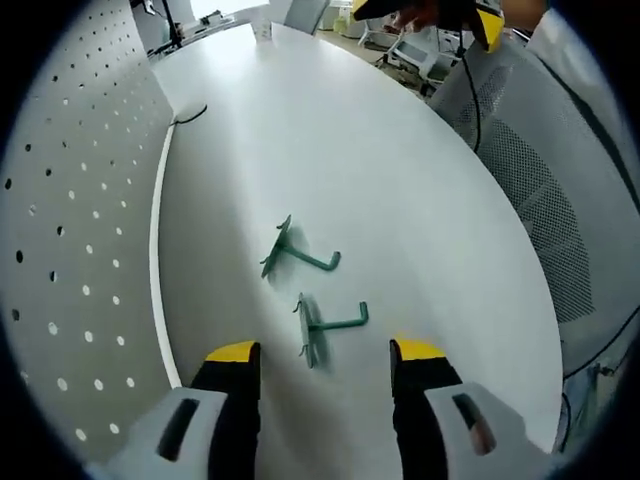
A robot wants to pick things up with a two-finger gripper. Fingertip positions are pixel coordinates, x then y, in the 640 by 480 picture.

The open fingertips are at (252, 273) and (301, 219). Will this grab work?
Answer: No

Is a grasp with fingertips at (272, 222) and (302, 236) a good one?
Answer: Yes

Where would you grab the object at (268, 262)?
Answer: [[257, 221], [301, 272]]

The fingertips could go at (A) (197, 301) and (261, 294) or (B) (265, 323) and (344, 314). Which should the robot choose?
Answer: B

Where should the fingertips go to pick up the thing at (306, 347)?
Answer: [[283, 335], [327, 331]]

